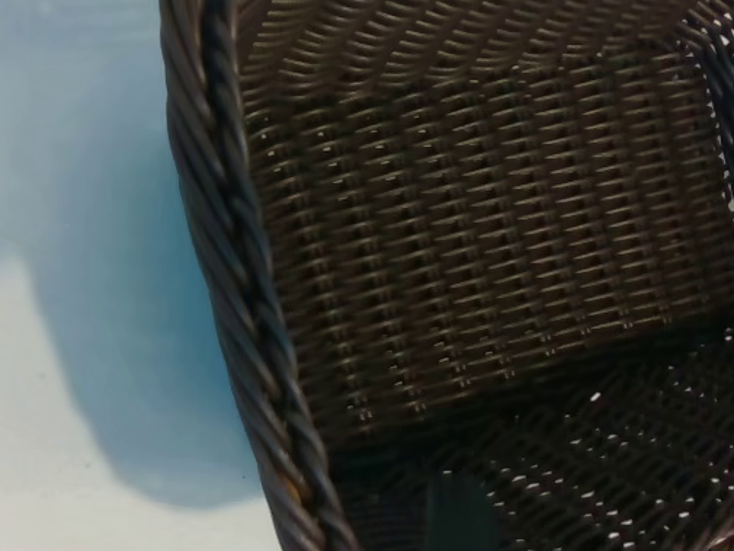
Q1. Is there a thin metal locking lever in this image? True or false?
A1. False

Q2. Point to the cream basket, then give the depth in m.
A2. No cream basket in this image

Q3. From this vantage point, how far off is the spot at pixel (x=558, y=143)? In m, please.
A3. About 0.233 meters

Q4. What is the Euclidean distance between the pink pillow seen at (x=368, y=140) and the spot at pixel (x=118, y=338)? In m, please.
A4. No pink pillow in view

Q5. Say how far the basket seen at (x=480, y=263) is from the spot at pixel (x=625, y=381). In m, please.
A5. About 0.059 meters

